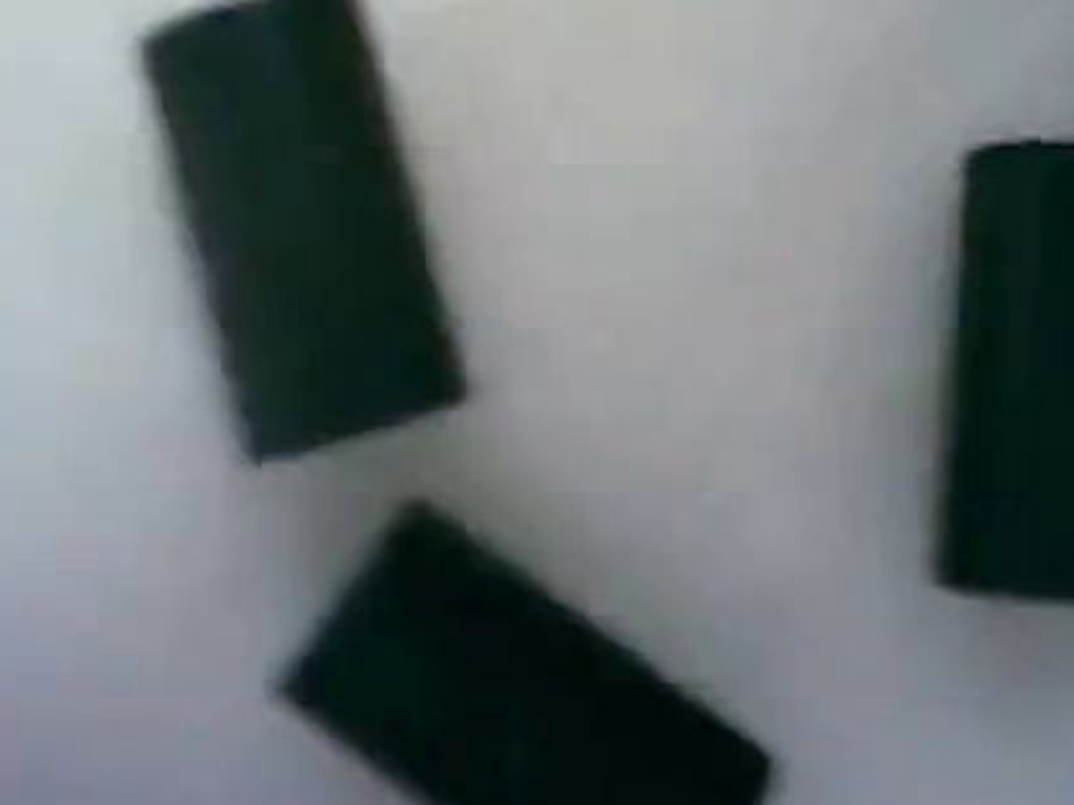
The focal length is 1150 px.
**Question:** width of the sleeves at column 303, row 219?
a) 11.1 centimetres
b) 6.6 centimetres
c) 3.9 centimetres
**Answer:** c

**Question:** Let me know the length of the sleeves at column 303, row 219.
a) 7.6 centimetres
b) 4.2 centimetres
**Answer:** a

